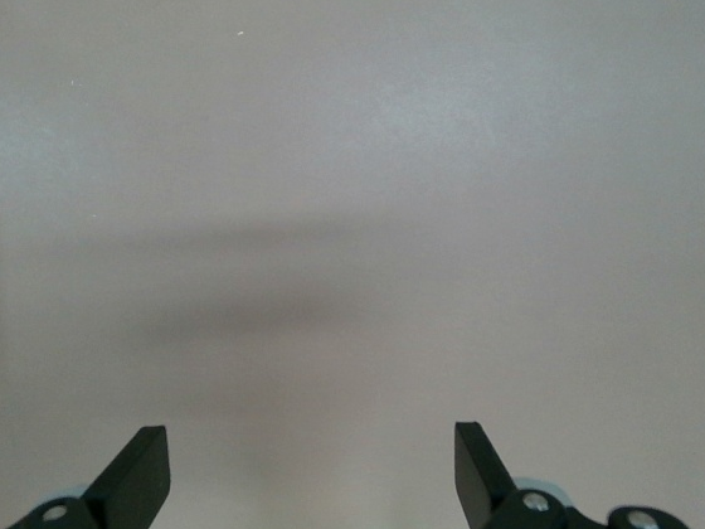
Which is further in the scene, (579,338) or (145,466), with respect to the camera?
(579,338)

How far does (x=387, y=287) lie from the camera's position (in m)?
0.59

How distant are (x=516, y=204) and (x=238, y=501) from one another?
0.53 m

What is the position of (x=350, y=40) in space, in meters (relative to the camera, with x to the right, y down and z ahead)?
(-0.002, -0.249, 0.536)

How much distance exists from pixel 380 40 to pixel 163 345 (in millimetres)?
451

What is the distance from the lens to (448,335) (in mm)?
605

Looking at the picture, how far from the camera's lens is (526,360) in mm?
610

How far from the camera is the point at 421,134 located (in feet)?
1.82

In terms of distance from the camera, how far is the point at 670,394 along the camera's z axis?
61.5 cm

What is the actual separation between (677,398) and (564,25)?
18.61 inches

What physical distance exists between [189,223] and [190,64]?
7.17 inches

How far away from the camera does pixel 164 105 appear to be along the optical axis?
0.55m

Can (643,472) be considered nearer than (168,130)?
No

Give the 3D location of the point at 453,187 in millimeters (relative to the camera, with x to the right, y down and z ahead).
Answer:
(118, -90, 567)

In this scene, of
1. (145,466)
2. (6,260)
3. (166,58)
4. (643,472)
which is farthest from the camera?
(643,472)

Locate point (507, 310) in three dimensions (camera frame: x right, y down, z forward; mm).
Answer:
(189, 56, 597)

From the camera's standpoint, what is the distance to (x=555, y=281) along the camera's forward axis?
1.930 feet

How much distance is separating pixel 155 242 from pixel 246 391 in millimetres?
219

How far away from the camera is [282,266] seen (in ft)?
1.94

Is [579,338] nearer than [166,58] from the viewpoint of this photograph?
No

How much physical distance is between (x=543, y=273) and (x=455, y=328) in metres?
0.12

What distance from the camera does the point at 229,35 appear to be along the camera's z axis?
53.7cm

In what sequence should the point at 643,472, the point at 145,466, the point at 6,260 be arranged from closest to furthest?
1. the point at 145,466
2. the point at 6,260
3. the point at 643,472
